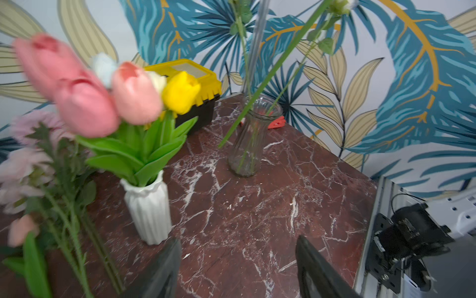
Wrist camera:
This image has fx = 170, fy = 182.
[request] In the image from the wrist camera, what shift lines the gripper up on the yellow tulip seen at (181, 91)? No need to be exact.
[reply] Left by 61 millimeters and up by 58 millimeters.
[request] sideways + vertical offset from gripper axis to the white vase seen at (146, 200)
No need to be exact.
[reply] Left by 136 millimeters and down by 89 millimeters.
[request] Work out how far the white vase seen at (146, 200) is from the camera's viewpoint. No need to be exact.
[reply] Around 249 millimeters.
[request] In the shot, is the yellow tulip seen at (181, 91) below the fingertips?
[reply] No.
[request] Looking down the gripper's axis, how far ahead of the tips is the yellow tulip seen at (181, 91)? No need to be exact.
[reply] Around 123 millimeters.
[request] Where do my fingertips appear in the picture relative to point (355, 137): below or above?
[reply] Below.
